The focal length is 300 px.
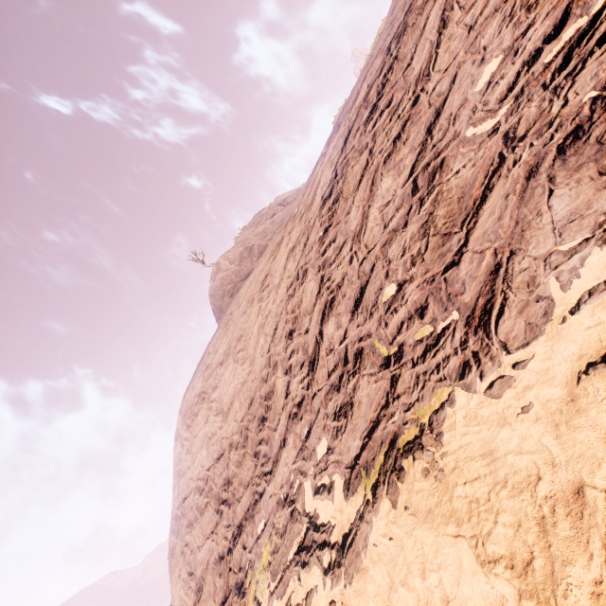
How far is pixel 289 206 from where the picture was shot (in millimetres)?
30047

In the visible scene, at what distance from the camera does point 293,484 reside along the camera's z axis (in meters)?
6.25

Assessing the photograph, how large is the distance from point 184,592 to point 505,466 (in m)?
13.7

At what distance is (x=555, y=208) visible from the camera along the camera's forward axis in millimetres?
2361

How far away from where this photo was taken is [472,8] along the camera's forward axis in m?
4.55

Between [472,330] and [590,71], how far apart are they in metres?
2.26

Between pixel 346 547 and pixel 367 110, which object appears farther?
pixel 367 110

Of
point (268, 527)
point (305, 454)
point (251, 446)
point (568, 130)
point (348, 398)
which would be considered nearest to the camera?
point (568, 130)

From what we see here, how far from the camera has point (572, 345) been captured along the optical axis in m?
1.81

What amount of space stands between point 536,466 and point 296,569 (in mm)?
4442

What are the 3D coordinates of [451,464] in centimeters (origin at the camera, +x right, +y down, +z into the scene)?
(119, 129, 243)

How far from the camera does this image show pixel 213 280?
98.3 feet

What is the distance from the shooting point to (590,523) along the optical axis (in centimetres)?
136

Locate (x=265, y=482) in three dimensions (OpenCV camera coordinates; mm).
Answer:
(-1001, 4802, 8109)

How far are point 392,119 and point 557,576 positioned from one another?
6843 mm

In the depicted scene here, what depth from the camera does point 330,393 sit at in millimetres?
5789

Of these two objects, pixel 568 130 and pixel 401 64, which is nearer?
pixel 568 130

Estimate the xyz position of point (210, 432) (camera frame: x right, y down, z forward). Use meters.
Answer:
(-4.02, 5.62, 13.18)

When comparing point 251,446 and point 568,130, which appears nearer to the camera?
point 568,130

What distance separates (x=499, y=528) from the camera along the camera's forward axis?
1.75m

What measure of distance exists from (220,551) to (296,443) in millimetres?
5543

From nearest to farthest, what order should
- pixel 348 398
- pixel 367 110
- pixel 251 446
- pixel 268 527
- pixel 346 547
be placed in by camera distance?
1. pixel 346 547
2. pixel 348 398
3. pixel 268 527
4. pixel 367 110
5. pixel 251 446

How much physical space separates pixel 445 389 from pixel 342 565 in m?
2.38
